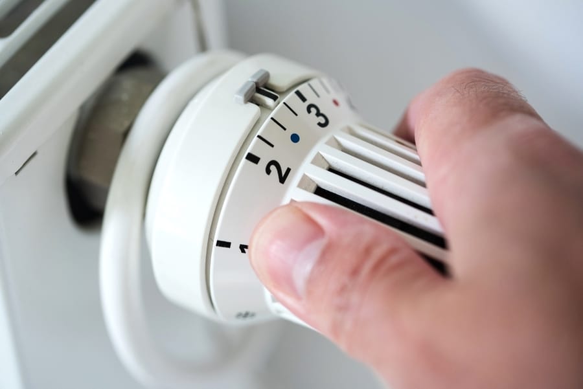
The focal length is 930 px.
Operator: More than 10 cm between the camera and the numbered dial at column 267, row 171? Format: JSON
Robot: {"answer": true}
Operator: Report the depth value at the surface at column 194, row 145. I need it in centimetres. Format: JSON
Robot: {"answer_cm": 18.4}
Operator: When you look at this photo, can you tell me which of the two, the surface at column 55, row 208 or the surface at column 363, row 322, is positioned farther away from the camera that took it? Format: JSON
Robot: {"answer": "surface at column 55, row 208"}
